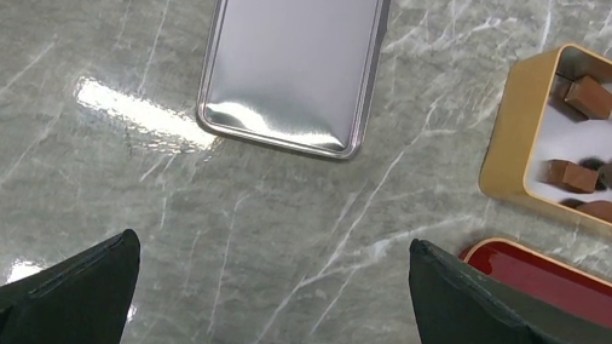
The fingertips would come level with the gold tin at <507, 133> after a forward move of 7.2 in.
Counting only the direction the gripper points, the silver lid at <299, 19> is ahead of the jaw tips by 9.0 in.
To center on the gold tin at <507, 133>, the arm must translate right.
